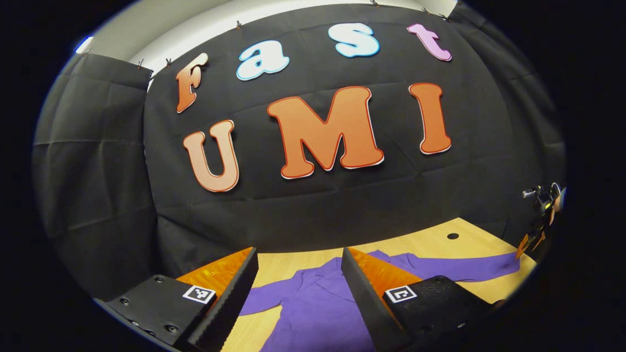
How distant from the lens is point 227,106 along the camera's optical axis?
2.103 feet

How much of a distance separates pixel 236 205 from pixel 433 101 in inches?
38.36

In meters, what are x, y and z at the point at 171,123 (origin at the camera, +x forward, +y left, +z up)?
(0.694, 0.746, 0.319)

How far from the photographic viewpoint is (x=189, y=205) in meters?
0.77

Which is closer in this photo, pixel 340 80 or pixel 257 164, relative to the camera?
pixel 340 80

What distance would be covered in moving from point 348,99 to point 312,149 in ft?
0.81

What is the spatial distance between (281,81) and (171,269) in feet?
4.31

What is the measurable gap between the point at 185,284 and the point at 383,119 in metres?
0.67

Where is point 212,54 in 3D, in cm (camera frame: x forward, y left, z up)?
(58.8, 48.9, 70.0)

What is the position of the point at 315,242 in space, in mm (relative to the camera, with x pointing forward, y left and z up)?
(771, -17, -343)

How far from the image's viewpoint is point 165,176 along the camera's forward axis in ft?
2.44

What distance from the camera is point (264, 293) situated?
1.586ft

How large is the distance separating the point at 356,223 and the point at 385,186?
0.708 feet

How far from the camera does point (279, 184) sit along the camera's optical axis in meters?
0.70

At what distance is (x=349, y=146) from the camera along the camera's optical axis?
2.028 ft

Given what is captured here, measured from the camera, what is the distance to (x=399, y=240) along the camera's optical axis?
0.71m

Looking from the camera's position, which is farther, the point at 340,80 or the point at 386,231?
the point at 386,231

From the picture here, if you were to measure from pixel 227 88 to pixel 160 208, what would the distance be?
2.828 feet

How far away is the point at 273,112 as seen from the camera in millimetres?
620

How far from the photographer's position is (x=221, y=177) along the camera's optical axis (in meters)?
0.71

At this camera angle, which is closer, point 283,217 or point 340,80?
point 340,80
